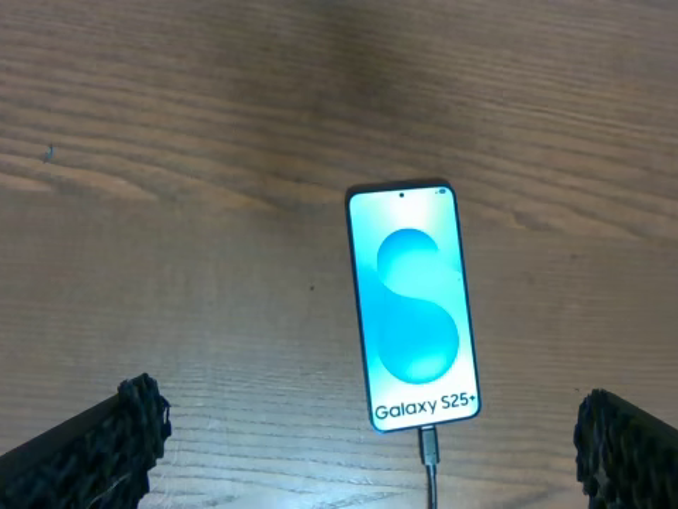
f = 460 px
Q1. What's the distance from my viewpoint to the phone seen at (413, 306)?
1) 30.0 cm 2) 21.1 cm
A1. 1) 30.0 cm

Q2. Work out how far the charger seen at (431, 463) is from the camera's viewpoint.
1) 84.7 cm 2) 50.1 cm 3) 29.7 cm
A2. 3) 29.7 cm

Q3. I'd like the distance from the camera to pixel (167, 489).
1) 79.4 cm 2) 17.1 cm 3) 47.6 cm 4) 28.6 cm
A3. 4) 28.6 cm

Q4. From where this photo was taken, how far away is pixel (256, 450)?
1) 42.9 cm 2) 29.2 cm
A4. 2) 29.2 cm

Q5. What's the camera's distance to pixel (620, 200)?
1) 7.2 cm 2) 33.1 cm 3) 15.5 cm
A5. 2) 33.1 cm

